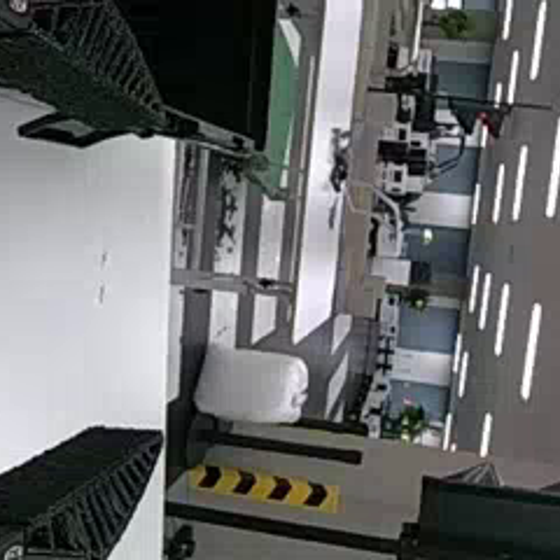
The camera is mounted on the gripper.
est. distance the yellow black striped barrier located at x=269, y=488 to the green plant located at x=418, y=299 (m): 9.404
